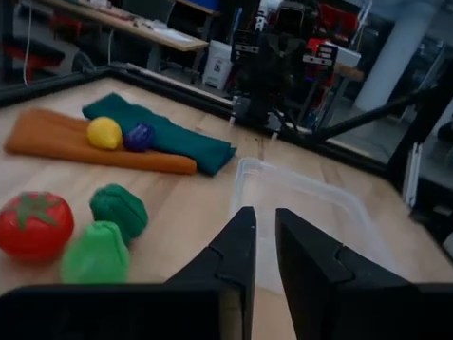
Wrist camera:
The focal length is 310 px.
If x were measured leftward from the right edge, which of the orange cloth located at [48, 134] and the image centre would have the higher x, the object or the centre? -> the object
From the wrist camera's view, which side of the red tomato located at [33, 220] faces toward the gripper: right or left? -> right
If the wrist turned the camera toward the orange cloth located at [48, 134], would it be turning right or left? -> left
